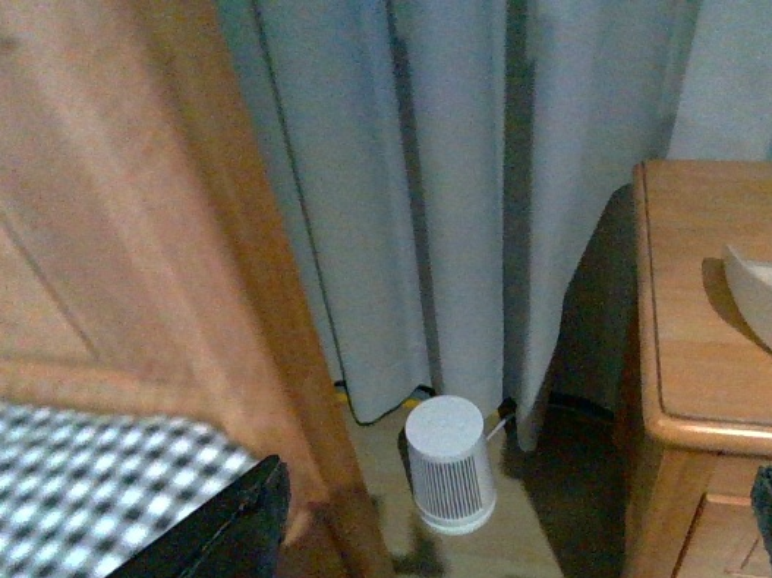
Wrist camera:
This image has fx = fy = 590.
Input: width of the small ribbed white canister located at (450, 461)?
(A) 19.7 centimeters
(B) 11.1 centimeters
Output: (B)
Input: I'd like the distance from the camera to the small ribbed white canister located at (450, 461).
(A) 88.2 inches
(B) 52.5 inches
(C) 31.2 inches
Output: (C)
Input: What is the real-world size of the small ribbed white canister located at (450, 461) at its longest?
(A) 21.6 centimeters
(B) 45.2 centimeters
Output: (A)
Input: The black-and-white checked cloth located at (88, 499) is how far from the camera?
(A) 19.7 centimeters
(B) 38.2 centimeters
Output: (B)
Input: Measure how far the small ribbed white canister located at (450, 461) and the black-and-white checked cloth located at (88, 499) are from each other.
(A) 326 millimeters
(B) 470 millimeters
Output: (B)
